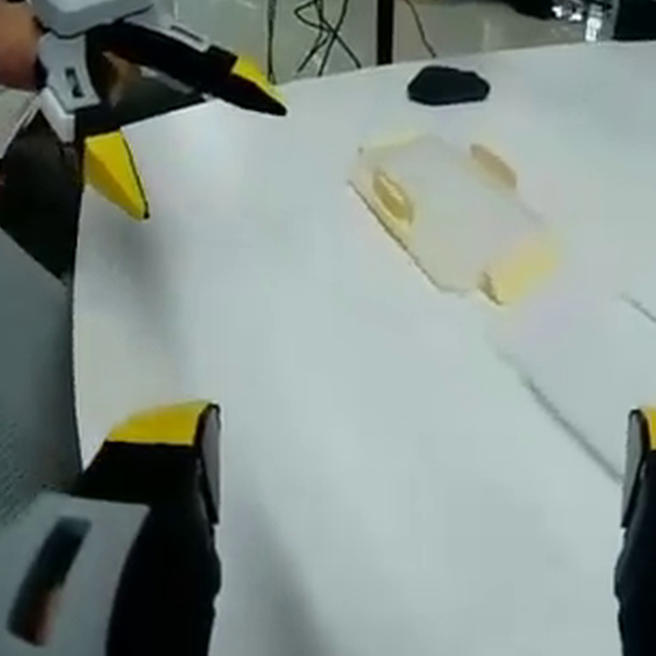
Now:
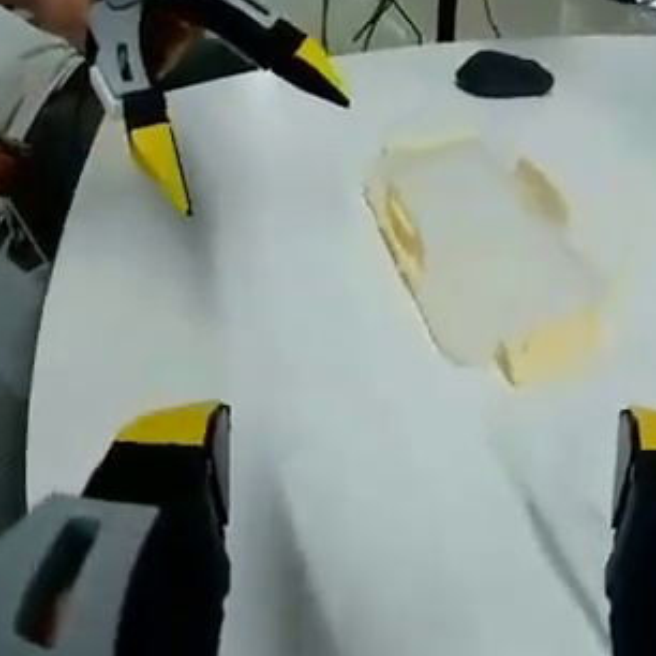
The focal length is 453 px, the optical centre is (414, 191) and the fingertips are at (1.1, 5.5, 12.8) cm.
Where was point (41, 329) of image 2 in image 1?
[77, 321]
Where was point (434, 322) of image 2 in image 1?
[425, 264]
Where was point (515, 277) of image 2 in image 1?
[485, 230]
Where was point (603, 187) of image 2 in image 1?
[545, 164]
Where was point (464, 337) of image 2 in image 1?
[452, 272]
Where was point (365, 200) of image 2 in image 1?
[351, 187]
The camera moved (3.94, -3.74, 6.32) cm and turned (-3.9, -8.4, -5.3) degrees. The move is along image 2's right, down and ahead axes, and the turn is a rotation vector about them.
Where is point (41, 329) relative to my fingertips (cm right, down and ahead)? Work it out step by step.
Same point in image 1: (77, 321)
Lens distortion: too large to triangulate
Depth ≈ 20.5 cm
Right of the camera ≈ -23.7 cm
Down from the camera ≈ 8.8 cm
From the fingertips = (right, down, depth) - fingertips = (-23.7, 8.8, 20.5) - (1.1, 5.5, 12.8) = (-24.8, 3.3, 7.7) cm
Between the fingers? no
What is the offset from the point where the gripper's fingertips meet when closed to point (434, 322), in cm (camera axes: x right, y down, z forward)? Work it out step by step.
Same point in image 1: (425, 264)
Lens distortion: small
Corrected for the turn = (425, 264) rotated by (3.9, 8.4, 5.3) degrees = (486, 237)
Disparity in y = 237 - 322 = -85 px
Pixels from centre = 237 - 191 = 46 px
Depth = (focal length · move down - pixels from centre · move ahead) / disparity = (453 · (-3.74) - 46 · 6.32) / (-85) = (-1694.22 - 290.72) / (-85) = -1984.94 / (-85) = 23.4 cm
Right of the camera ≈ 1.1 cm
Down from the camera ≈ 7.0 cm
From the fingertips = (right, down, depth) - fingertips = (1.1, 7.0, 23.4) - (1.1, 5.5, 12.8) = (0.0, 1.5, 10.6) cm
Between the fingers? no
